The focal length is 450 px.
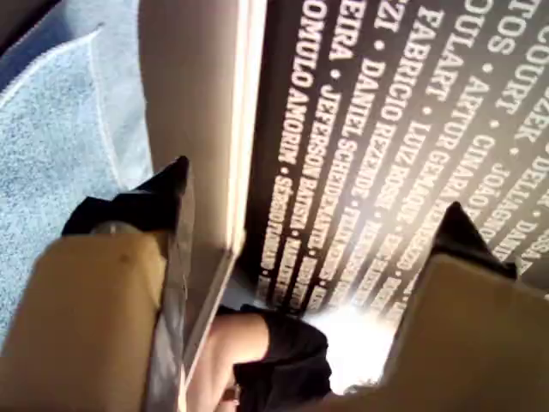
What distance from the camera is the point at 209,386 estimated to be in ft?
2.827
